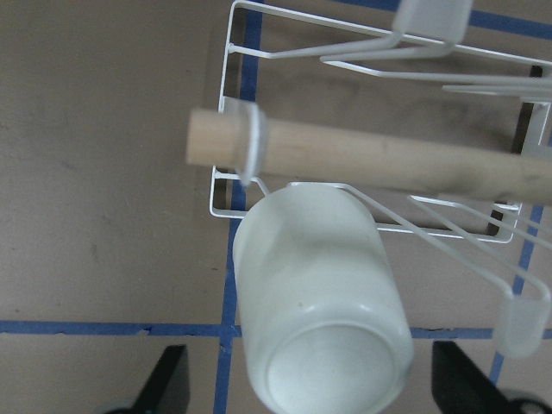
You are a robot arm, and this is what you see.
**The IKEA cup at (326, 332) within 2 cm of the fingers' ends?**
Nope

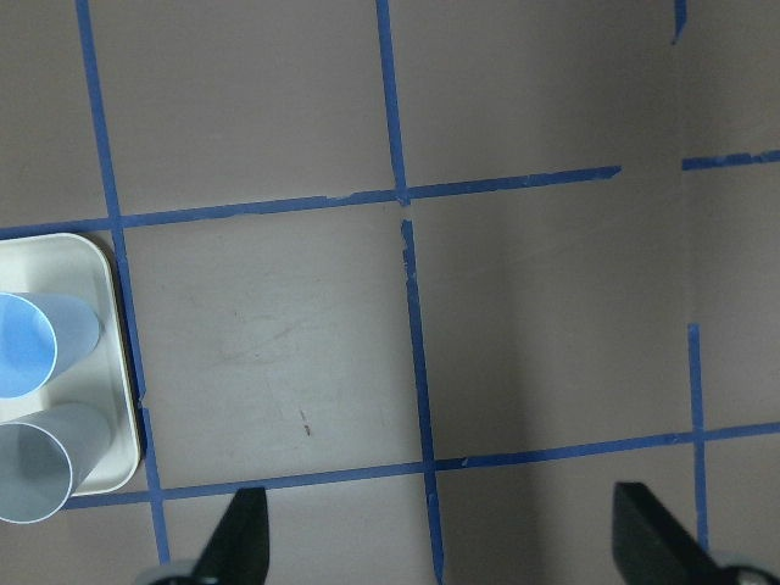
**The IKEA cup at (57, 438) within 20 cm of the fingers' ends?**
Nope

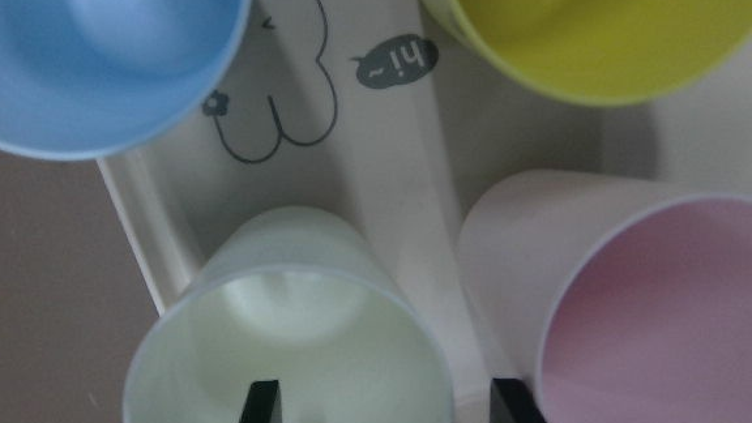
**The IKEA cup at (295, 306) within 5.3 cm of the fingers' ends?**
Nope

